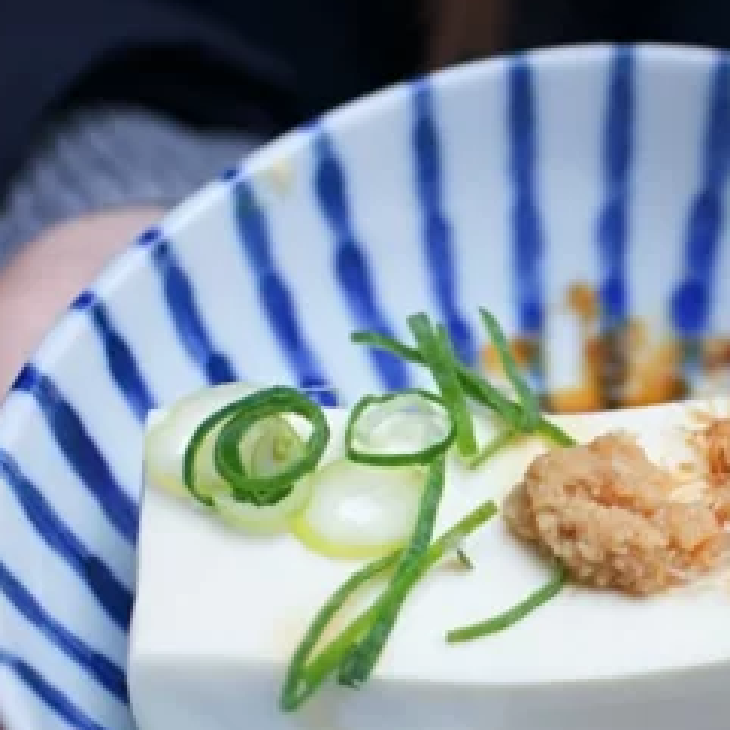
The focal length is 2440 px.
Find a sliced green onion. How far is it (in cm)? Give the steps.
Position in the image: (337, 649)
Opposite edges: (283, 707), (395, 552)
Size in the image = sqrt((395 - 283)**2 + (707 - 552)**2) = 191 px
Real size ~ 2.0 cm
Distance = focal length * real size / size in the image = 2440 * 2.0 / 191 = 25.5 cm
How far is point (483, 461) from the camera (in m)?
0.276
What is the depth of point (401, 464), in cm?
27.1
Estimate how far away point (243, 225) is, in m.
0.293
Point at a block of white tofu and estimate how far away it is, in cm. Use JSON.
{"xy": [631, 655], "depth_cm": 26.4}
